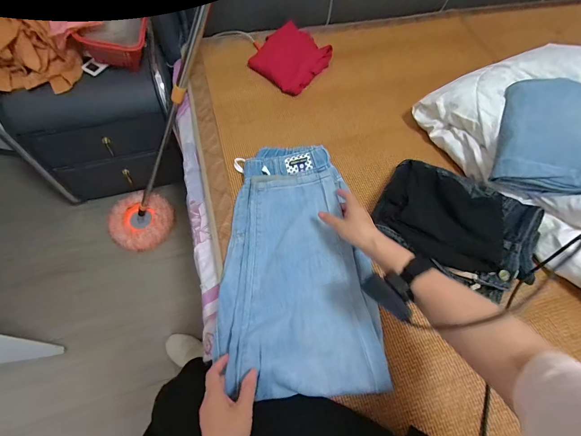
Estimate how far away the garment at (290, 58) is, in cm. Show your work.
Opposite edges: (267, 37), (319, 74)
Real size ≈ 17.0 cm
Size in pixels = √((319 - 267)² + (74 - 37)²) = 64 px
Focal length ≈ 300 px
Distance = focal length · real size / size in pixels = 300 · 17.0 / 64 = 79.7 cm
